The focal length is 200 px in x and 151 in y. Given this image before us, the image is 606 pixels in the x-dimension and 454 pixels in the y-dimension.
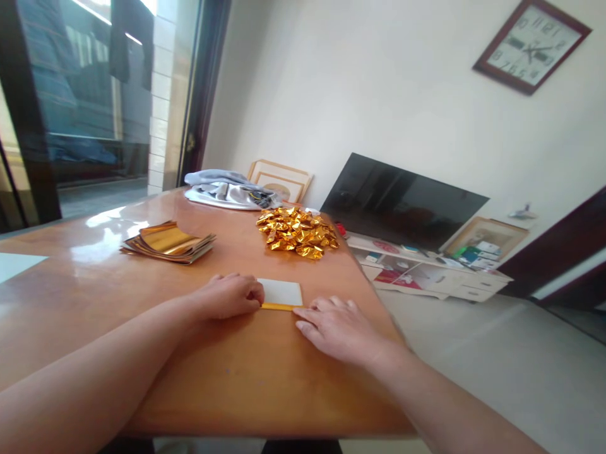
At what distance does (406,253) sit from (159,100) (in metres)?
2.18

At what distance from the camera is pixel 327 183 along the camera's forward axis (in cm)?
248.9

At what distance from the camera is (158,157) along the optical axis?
1333mm

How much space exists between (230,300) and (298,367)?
0.528 feet

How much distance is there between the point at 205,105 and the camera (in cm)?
119.2

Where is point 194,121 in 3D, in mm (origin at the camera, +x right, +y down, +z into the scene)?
(-629, -807, 1203)

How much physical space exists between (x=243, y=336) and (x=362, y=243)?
58.46 inches

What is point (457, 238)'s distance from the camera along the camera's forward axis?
2081mm

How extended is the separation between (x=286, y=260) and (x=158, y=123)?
4.504 feet

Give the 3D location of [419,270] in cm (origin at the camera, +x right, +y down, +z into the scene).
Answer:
(109.0, 54.9, 186.0)

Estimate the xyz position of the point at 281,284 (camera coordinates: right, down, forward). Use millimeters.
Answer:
(-50, 176, 453)

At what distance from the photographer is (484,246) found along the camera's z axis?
6.673 feet

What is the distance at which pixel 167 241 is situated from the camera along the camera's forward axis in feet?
1.53

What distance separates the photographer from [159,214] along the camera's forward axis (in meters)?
1.59

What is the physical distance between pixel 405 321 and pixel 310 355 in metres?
1.89

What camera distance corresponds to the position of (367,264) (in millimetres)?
1603

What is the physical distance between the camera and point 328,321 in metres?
0.30
